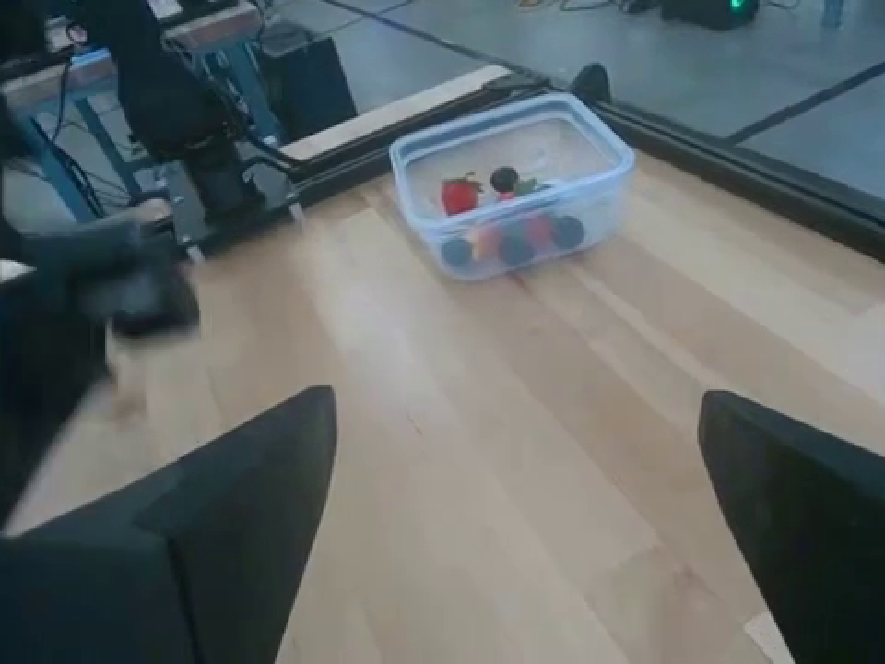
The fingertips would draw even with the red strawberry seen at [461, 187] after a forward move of 17.2 inches.
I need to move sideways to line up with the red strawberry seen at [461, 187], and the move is 0.6 inches to the left.
